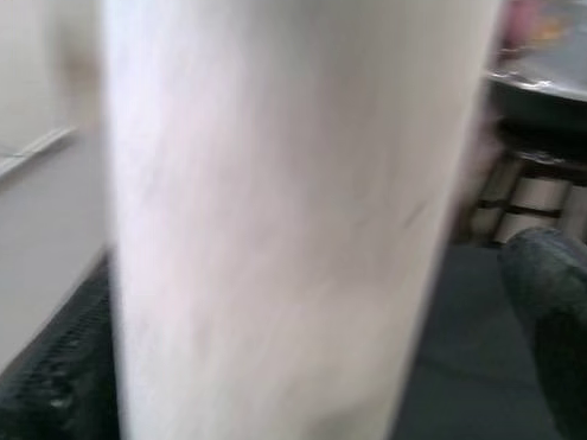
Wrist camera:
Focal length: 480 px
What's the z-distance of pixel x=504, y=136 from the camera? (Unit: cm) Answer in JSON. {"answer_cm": 87.0}
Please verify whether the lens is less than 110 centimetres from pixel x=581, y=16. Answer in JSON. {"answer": true}
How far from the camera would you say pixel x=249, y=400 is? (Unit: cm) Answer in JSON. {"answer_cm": 5.4}
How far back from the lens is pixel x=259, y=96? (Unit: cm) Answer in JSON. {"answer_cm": 4.1}
